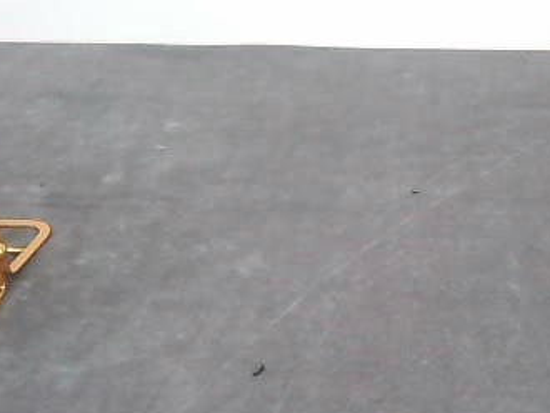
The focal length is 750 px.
### How far off is the surface at x=439, y=408 from whoever took this picture?
approximately 28.3 cm

### I need the depth offset of the surface at x=154, y=212 relative to the surface at x=34, y=288, please.
approximately 6.2 cm

### Checking: how far is the surface at x=480, y=39 from my camera right now?
approximately 68.0 cm

